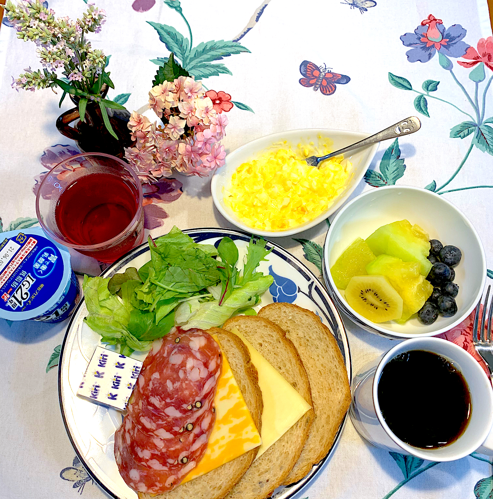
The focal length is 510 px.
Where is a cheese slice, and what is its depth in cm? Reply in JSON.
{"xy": [227, 426], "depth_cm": 38.0}
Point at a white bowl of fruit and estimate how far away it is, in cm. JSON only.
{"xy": [404, 262], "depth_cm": 42.0}
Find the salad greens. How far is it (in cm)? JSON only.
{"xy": [175, 291], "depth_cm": 41.9}
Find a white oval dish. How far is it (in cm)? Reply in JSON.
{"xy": [293, 138], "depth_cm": 47.3}
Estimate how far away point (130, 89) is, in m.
0.513
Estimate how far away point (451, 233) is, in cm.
44.3
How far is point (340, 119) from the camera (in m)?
0.516
